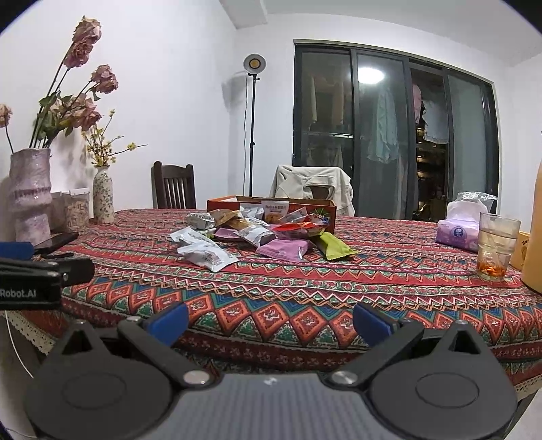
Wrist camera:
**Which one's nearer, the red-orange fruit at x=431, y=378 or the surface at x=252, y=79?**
red-orange fruit not visible

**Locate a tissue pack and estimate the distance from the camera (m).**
x=457, y=233, 0.49 m

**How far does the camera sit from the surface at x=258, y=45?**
1.88 m

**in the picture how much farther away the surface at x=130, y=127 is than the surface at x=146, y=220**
0.15 m

